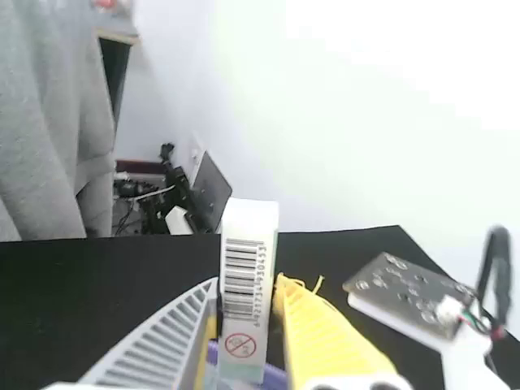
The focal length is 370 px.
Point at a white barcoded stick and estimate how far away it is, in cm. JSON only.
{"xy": [248, 267], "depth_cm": 13.4}
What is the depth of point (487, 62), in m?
0.610
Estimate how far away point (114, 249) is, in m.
0.433
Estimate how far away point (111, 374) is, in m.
0.086
